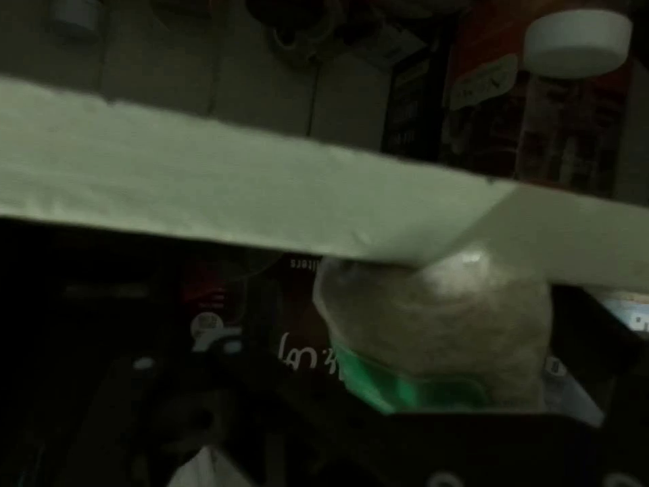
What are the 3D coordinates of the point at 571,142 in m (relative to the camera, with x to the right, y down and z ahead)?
(0.138, -0.056, 0.279)

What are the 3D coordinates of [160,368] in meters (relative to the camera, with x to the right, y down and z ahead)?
(-0.035, 0.027, 0.105)

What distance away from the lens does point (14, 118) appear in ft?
0.248

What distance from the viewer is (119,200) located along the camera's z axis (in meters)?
0.082

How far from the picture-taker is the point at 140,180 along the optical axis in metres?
0.083

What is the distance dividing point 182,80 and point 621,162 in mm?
300

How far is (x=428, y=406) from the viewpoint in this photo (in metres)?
0.121

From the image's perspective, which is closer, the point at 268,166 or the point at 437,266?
the point at 268,166

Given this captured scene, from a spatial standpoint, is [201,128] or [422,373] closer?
[201,128]

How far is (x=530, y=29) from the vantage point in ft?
0.685

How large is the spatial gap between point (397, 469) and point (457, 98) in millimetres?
296

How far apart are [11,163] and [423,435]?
0.077 meters

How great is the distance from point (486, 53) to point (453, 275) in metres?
0.239

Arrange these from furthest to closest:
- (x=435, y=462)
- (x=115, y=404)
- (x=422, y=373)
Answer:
(x=422, y=373)
(x=115, y=404)
(x=435, y=462)

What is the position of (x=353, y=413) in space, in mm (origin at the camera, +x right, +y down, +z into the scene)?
(5, 30, 86)

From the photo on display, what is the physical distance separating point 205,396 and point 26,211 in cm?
5.6

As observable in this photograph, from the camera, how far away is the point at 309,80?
1.327 feet

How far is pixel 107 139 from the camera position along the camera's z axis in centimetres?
8.0

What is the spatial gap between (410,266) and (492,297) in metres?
0.020

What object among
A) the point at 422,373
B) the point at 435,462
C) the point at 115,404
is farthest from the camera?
the point at 422,373

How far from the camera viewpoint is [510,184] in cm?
10.9

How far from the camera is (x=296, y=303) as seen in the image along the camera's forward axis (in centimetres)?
27.1
